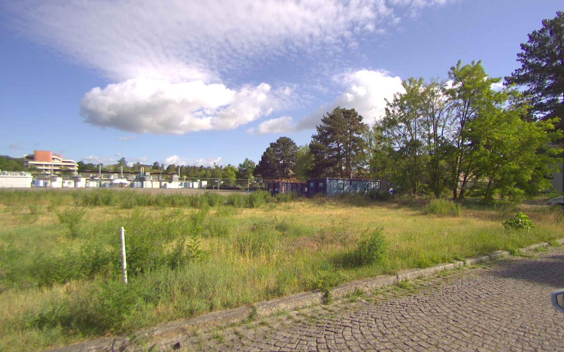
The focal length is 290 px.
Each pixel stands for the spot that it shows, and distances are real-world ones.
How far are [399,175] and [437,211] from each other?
8444mm

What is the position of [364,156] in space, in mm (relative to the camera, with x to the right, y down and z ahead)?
(16031, -4237, 57671)

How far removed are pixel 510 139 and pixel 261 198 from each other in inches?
638

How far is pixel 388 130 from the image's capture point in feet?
85.9

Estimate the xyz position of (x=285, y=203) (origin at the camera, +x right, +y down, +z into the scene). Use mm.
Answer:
(48, 1448, 17491)

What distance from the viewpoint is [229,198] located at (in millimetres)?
17135

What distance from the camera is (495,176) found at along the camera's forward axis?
1842 centimetres

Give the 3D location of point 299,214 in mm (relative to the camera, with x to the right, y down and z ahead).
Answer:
(672, 1567, 12845)

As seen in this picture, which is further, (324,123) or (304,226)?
(324,123)

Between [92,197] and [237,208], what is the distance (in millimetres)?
7824

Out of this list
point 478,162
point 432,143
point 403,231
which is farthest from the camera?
point 432,143

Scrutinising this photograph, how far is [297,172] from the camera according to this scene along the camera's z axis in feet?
257

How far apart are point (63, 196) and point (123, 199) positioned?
4816 mm

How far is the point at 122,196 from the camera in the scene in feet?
54.3

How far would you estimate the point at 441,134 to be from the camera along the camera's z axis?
78.3ft

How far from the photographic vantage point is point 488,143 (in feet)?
66.0

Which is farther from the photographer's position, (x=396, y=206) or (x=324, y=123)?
(x=324, y=123)

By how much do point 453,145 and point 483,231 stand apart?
47.6 feet

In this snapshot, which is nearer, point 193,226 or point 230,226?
point 193,226

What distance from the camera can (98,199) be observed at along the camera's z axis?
14944 mm

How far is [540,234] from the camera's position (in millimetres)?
8396

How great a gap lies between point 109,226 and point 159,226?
5.74 ft

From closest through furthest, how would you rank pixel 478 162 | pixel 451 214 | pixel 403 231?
1. pixel 403 231
2. pixel 451 214
3. pixel 478 162
